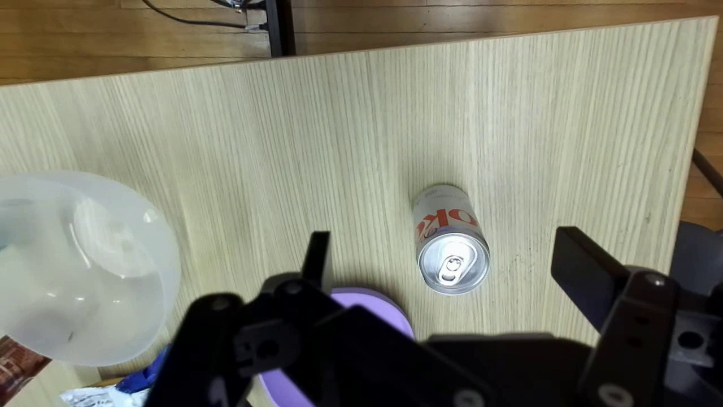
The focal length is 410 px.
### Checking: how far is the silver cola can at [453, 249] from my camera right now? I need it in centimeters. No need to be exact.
31cm

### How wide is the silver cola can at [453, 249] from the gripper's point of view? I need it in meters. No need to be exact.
0.05m

